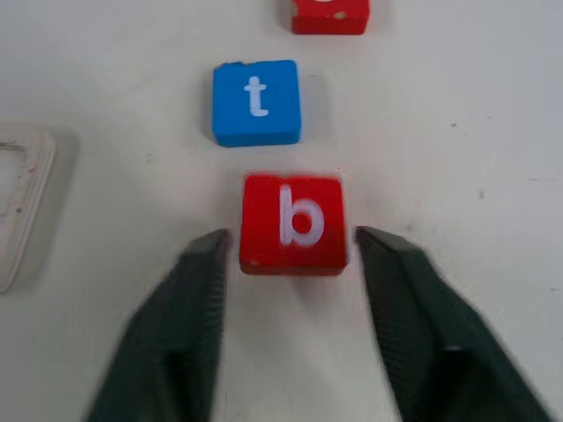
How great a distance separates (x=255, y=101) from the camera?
0.120 metres

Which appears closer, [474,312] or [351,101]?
[474,312]

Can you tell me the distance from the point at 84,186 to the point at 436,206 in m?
0.124

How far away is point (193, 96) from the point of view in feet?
0.440

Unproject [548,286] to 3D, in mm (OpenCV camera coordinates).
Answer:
(87, 24, 110)

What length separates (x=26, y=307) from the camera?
11.0 centimetres

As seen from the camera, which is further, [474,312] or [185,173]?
[185,173]

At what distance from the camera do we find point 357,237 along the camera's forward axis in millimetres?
107

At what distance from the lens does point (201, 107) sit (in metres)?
0.132

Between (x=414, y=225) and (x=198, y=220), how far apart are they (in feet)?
0.240

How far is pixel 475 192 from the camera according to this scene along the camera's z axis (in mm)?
121

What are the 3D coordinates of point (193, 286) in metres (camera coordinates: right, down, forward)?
(-0.018, 0.016, 0.075)

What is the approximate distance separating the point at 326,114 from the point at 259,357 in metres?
0.088

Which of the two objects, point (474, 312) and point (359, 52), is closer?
point (474, 312)

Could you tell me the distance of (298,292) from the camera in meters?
0.110

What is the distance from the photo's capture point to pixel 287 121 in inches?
4.65

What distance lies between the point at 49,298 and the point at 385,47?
15.3 cm

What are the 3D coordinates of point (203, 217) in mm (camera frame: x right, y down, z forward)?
(-25, 2, 119)

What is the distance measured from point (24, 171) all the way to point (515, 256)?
17.1cm

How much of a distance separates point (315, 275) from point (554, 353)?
76mm

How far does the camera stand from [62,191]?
122 millimetres
